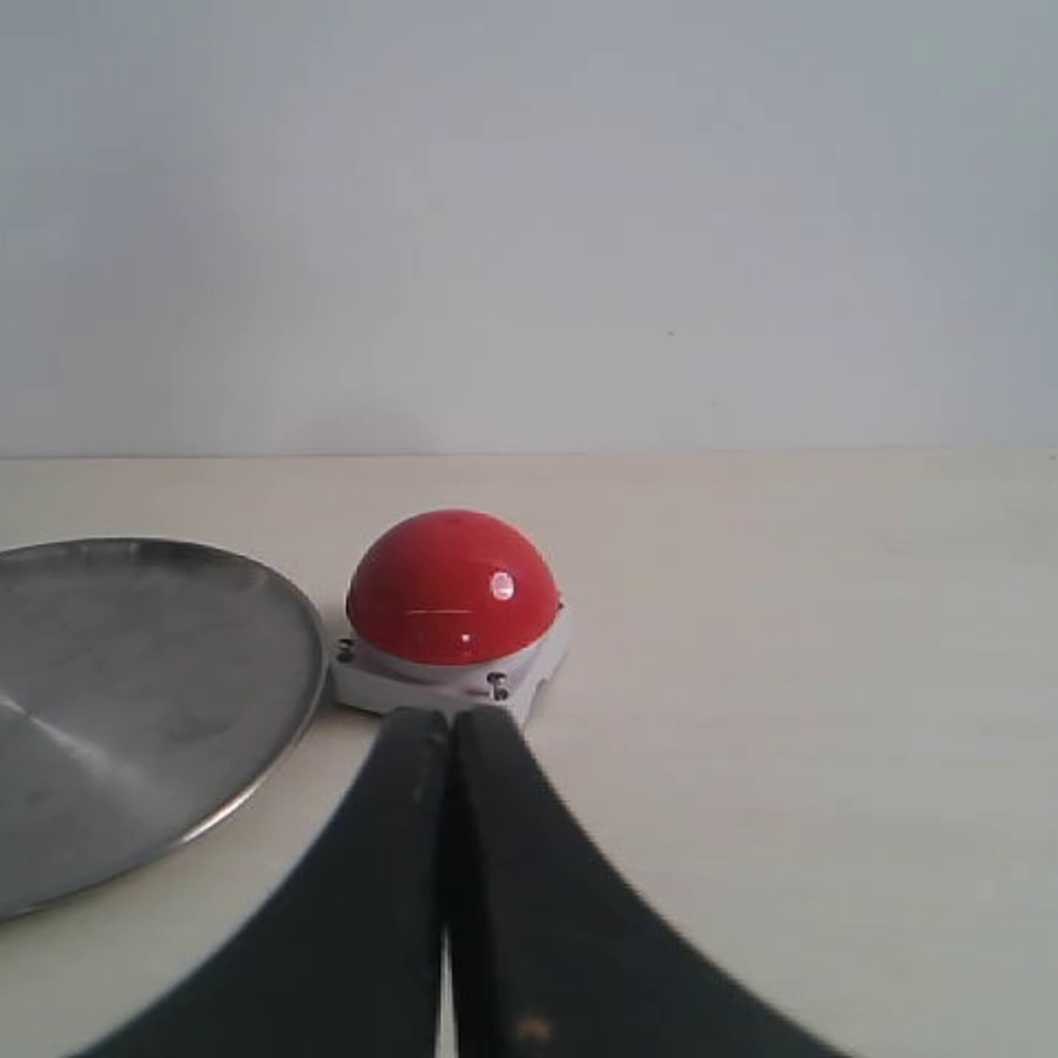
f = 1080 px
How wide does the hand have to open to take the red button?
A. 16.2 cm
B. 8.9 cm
B
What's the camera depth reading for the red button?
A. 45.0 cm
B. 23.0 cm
A
